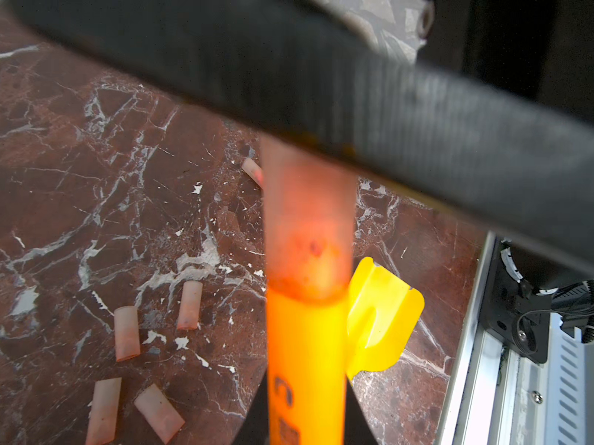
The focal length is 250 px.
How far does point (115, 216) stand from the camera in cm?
24.9

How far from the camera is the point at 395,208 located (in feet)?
1.015

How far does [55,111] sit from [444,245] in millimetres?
470

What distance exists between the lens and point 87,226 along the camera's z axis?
241 millimetres

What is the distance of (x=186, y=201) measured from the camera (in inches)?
10.54

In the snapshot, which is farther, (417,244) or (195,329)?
(417,244)

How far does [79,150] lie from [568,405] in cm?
55.1

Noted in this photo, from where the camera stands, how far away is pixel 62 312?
8.19 inches

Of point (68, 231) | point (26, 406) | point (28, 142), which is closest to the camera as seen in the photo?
point (26, 406)

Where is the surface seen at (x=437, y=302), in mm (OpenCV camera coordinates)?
(152, 80, 264)

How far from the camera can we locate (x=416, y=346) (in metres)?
0.239

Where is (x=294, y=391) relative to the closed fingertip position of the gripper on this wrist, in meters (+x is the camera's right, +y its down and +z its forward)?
(-0.004, -0.018, -0.042)

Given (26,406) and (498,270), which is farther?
(498,270)

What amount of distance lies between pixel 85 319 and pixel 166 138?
0.619 ft

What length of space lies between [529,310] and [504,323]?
3.7 cm

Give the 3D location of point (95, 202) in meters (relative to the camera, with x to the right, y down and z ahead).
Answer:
(-0.195, -0.018, 0.251)

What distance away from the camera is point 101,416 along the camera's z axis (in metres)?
0.176

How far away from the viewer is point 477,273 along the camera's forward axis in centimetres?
28.7

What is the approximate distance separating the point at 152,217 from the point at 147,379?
0.440 feet

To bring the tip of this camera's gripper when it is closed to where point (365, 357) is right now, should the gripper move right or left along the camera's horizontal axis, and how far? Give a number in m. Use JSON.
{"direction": "right", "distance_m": 0.058}

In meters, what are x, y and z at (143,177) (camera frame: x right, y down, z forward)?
(-0.162, -0.045, 0.272)

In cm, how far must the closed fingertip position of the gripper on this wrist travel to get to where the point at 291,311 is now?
5.6

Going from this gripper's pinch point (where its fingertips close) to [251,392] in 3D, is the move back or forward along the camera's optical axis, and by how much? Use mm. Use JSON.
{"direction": "forward", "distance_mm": 109}

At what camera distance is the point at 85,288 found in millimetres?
218

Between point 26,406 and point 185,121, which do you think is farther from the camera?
point 185,121

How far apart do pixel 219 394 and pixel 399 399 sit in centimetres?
5.1

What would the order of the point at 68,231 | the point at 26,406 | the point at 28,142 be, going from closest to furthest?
the point at 26,406
the point at 68,231
the point at 28,142
